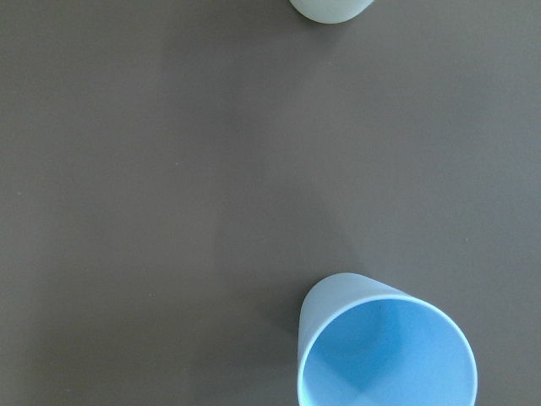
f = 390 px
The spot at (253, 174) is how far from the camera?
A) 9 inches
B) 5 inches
A

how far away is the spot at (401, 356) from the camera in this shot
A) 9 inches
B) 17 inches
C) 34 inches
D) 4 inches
A

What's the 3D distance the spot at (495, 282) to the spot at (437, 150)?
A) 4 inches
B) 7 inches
A

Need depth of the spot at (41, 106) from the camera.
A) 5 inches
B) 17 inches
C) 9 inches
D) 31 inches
C

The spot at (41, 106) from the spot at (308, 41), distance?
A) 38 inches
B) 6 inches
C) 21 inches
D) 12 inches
B

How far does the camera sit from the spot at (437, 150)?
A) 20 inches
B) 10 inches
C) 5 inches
B

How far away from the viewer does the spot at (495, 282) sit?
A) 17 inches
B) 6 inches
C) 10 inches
C

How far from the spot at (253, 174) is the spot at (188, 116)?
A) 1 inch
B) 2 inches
B

